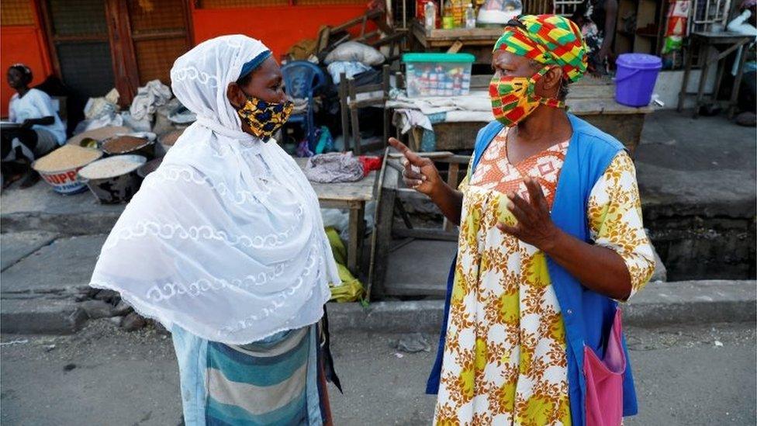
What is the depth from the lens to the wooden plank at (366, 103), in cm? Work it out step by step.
Opposite edges: (346, 103), (385, 102)
True size parallel to the image plane ≈ 38.3 cm
Size in pixels = sqrt((385 - 346)^2 + (103 - 102)^2) = 39 px
Focal length ≈ 560 px
Distance = focal length * true size / size in pixels = 560 * 38.3 / 39 = 549.9 cm
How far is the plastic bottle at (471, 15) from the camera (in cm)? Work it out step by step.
Opposite edges: (469, 3), (470, 28)
True size parallel to the image plane ≈ 27.5 cm
Size in pixels = sqrt((470 - 469)^2 + (28 - 3)^2) = 25 px
Distance = focal length * true size / size in pixels = 560 * 27.5 / 25 = 616.0 cm
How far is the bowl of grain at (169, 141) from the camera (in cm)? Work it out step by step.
Opposite edges: (163, 149), (184, 128)
True size parallel to the image plane ≈ 34.5 cm
Size in pixels = sqrt((184 - 163)^2 + (149 - 128)^2) = 30 px
Distance = focal length * true size / size in pixels = 560 * 34.5 / 30 = 644.0 cm
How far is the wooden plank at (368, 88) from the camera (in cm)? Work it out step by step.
Opposite edges: (350, 90), (383, 86)
True size parallel to the image plane ≈ 34.1 cm
Size in pixels = sqrt((383 - 350)^2 + (90 - 86)^2) = 33 px
Distance = focal length * true size / size in pixels = 560 * 34.1 / 33 = 578.7 cm
